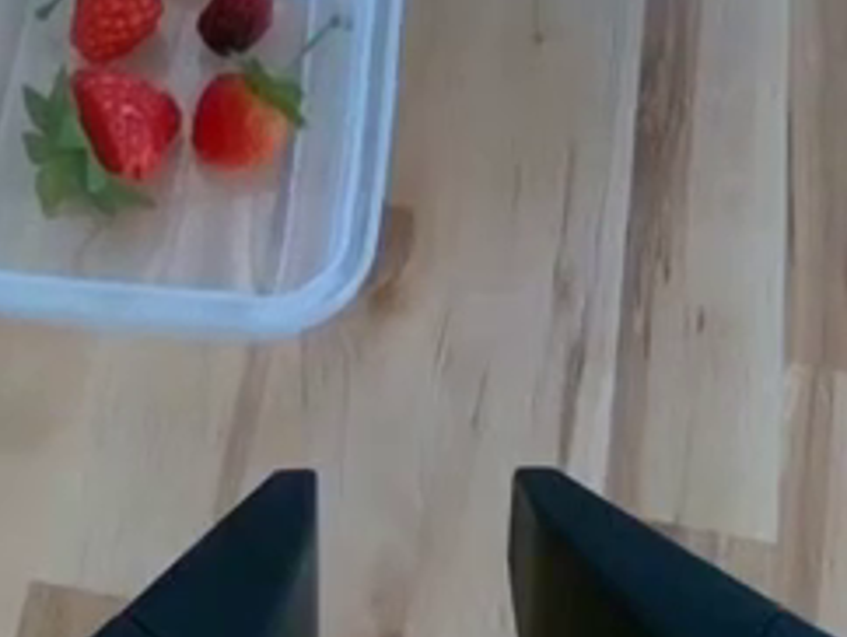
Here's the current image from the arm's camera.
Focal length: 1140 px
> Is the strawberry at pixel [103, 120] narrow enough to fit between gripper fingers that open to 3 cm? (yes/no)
No
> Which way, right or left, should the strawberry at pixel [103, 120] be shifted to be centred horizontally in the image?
Right
